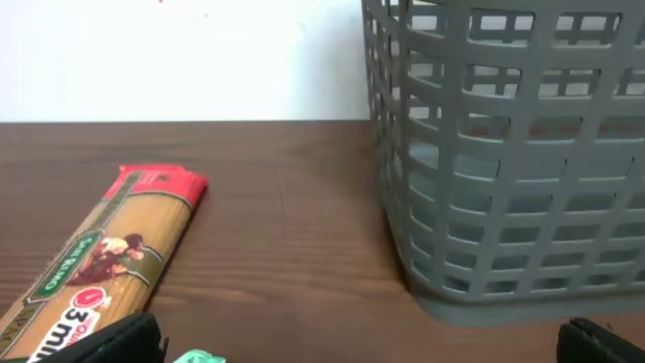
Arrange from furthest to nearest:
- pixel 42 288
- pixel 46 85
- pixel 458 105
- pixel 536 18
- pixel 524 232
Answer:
pixel 46 85 → pixel 42 288 → pixel 524 232 → pixel 458 105 → pixel 536 18

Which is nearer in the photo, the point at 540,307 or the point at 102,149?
the point at 540,307

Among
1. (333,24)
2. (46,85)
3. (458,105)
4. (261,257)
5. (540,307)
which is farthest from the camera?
(46,85)

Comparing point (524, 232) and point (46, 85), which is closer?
point (524, 232)

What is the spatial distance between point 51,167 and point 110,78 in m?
0.15

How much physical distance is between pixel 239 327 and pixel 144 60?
1.417ft

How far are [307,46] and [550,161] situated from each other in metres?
0.43

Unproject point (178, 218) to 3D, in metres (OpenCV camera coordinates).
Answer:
(-0.130, 0.034, 0.389)

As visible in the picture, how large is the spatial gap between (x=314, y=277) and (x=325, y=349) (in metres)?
0.07

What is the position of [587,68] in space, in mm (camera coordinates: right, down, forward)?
(111, -48, 165)

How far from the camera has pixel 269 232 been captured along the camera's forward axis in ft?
1.29

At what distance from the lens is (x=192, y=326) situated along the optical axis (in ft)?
0.99

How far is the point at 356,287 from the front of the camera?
0.33 m

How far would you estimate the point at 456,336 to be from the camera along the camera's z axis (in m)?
0.28

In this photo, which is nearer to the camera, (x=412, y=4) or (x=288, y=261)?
(x=412, y=4)

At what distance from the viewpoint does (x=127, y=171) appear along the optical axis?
1.487ft

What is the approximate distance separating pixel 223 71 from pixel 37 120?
0.29m

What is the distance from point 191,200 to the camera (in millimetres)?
417

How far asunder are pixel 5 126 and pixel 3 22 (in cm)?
14.5

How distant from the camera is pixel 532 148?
0.19 meters

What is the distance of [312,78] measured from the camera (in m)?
0.59

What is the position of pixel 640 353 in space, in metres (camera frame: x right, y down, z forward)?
(0.057, 0.031, 0.067)

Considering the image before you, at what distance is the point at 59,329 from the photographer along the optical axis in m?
0.27
